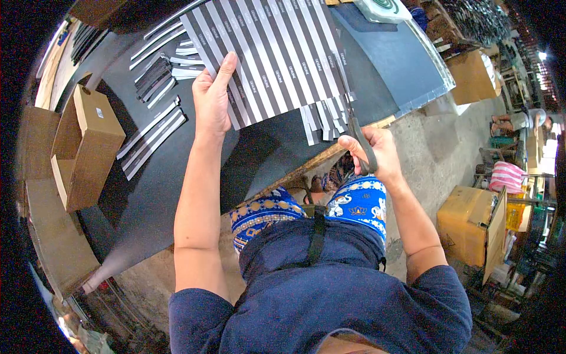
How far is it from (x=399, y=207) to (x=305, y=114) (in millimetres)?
236

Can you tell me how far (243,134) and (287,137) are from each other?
0.259 ft

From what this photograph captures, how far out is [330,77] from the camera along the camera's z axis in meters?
0.222

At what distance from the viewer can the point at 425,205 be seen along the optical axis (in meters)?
1.265

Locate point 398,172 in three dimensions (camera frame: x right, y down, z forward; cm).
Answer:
(16.1, -0.4, 24.4)

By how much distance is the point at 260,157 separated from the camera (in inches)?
12.41

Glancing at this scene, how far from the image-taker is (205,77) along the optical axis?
204 millimetres

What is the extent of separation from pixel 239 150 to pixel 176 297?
0.872 ft

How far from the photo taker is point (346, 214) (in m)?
0.427

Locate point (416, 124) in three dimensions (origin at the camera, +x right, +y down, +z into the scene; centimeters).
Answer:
(101.2, -41.3, 118.7)

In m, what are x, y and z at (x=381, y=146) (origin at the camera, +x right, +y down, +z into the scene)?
(0.130, -0.042, 0.243)

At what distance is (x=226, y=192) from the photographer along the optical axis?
1.019 feet

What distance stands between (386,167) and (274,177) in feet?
0.618

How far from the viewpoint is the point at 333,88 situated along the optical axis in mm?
228

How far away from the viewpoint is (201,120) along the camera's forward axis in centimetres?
21.4

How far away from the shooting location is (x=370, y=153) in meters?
0.230
